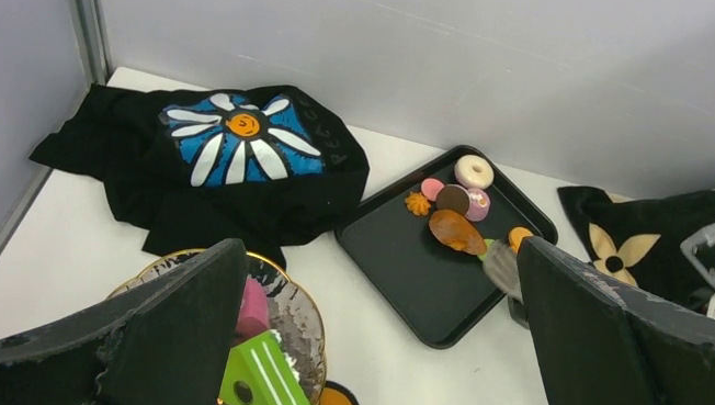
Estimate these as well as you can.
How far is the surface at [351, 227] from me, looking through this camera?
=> 70.9 cm.
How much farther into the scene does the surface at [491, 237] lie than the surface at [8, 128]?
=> 18.6 cm.
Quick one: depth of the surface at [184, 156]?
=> 60.7 cm.
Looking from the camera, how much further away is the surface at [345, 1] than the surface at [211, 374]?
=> 51.9 cm.
